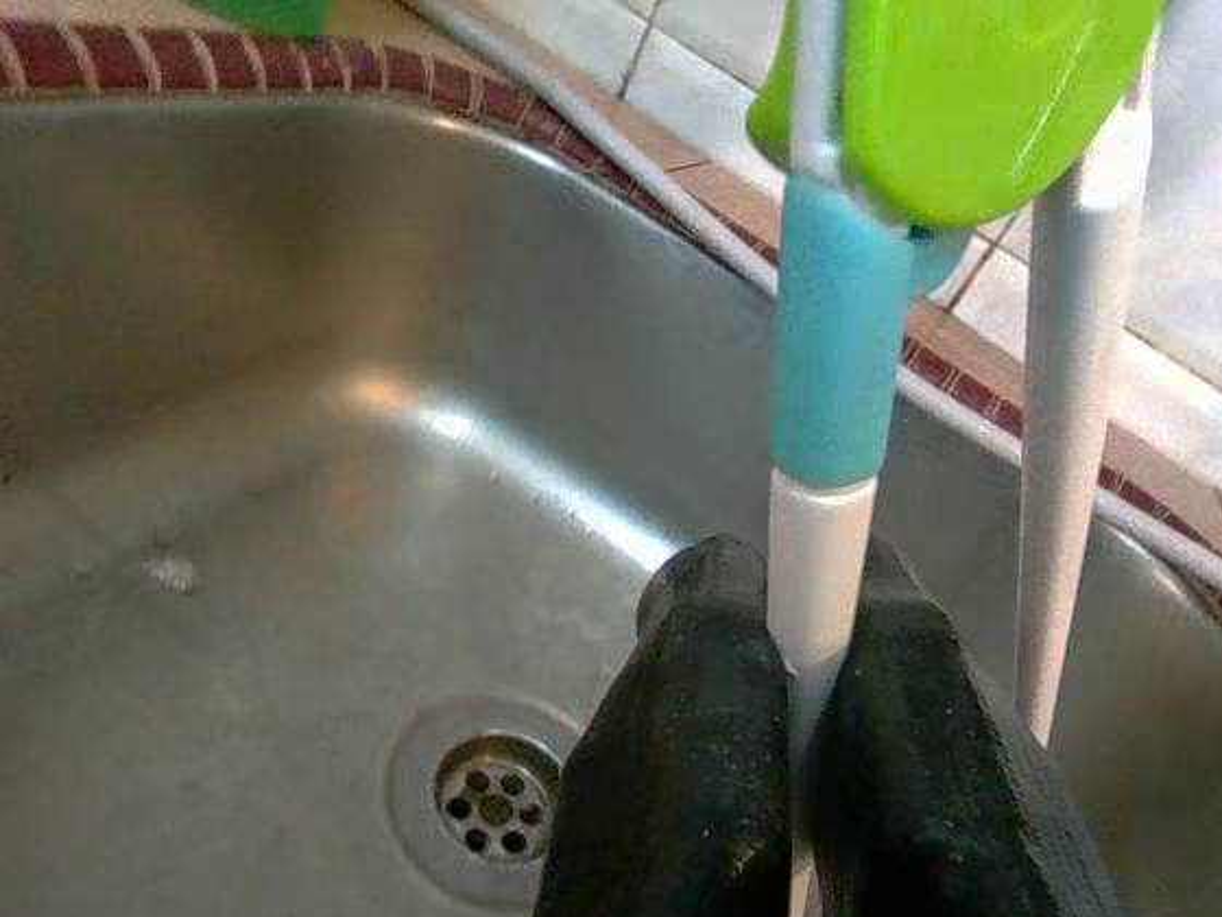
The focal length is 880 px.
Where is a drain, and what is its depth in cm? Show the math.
Pixel: (472, 769)
Opposite edges: (446, 890), (496, 700)
Size in the image = √((496 - 446)² + (890 - 700)²) = 196 px
Real size ≈ 7.4 cm
Distance from the camera = focal length · real size / size in the image = 880 · 7.4 / 196 = 33.2 cm
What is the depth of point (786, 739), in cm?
6.4
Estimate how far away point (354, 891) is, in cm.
27.8
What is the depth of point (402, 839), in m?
0.294
